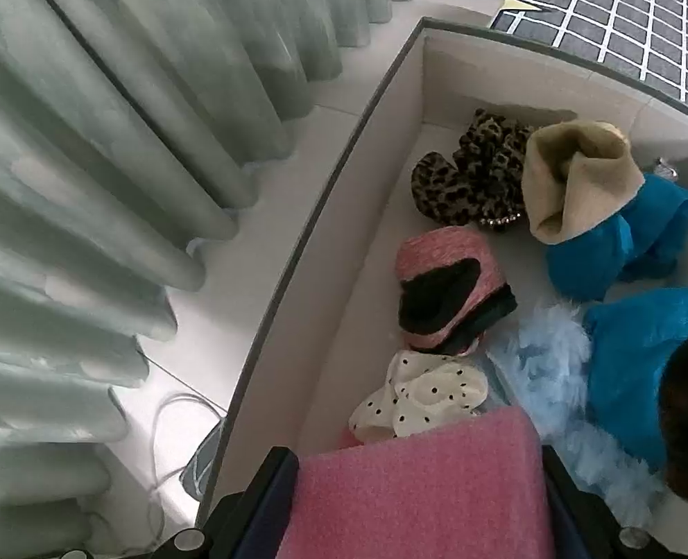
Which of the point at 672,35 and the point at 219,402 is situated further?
the point at 219,402

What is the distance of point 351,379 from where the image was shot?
23.7 centimetres

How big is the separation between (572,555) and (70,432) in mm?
854

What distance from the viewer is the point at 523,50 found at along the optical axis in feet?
0.644

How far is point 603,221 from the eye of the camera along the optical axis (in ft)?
0.599

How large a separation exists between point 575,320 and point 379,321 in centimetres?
11.0

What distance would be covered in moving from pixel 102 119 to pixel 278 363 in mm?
557

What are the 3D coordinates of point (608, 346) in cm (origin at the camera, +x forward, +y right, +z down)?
(16.3, 11.8, 2.7)

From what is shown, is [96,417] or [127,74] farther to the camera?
[96,417]

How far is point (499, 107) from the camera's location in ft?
0.805

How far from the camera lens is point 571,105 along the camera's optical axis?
21.6 centimetres

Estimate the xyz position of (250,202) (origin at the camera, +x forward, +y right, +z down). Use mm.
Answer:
(932, -212, -174)

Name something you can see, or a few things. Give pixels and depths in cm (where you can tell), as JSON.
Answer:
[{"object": "cable", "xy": [154, 448]}, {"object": "pink foam block", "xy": [413, 518], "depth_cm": 8.2}, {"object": "beige hat", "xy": [573, 178], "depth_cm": 17.2}, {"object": "grey storage box", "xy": [352, 155], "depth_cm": 18.4}]

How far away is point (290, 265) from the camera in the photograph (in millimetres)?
164

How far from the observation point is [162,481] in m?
0.788

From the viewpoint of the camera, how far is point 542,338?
184 mm

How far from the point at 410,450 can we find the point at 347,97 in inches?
40.94

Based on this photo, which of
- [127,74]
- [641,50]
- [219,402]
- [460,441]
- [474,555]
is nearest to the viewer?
[474,555]
